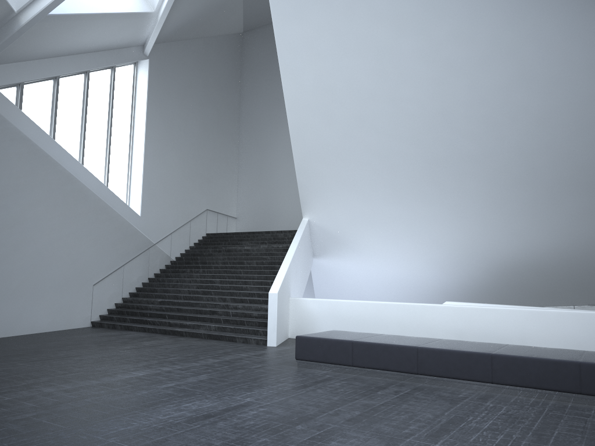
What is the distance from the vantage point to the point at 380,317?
498 inches

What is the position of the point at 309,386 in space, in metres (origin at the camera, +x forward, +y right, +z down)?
(7.75, 0.19, 2.46)

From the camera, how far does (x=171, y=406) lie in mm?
6364

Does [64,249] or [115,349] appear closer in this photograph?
[115,349]

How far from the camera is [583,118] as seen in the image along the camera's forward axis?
10203 millimetres

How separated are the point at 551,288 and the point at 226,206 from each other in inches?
619

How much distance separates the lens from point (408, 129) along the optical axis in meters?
12.8

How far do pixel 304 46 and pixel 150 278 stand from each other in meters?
10.4

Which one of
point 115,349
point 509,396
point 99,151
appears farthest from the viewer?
point 99,151

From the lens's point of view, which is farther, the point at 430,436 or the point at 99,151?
the point at 99,151

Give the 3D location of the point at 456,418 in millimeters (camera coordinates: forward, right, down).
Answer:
(6097, 1880, 2320)

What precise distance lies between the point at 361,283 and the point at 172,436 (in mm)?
14711

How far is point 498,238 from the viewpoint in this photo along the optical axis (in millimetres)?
13835

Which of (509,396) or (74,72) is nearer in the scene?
(509,396)

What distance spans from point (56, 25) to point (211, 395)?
10268mm

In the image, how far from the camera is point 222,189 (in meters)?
25.1

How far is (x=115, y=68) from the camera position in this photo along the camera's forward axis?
17935 mm

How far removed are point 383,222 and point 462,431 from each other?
1068 cm

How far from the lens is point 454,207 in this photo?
13.9 meters

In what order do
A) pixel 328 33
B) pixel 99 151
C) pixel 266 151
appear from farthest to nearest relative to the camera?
pixel 266 151
pixel 99 151
pixel 328 33

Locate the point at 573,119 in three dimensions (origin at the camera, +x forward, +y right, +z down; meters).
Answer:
(10.33, 5.53, -2.07)

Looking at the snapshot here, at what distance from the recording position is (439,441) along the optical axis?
5.22 metres

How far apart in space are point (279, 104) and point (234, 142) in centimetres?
300
